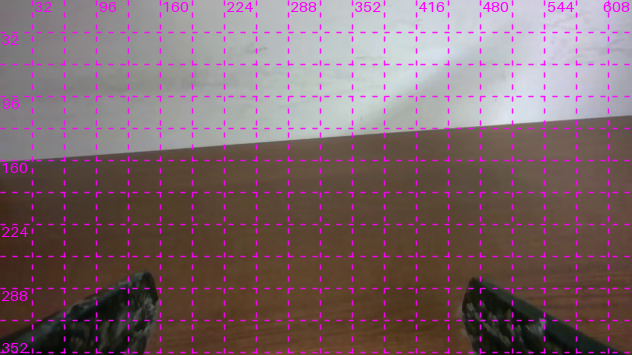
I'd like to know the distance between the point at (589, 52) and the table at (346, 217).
57.6 cm

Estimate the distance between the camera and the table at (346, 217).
40.6 cm

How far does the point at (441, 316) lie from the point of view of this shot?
27.8 cm

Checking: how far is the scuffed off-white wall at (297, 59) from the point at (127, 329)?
53.6 cm

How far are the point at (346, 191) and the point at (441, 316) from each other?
21.9 cm

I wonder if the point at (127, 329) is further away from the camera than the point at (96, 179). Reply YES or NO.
NO

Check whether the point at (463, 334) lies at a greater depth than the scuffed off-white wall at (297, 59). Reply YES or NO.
NO

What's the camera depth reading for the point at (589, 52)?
58.9 cm

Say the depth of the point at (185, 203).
45.1 cm

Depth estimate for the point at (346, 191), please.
46.0 cm

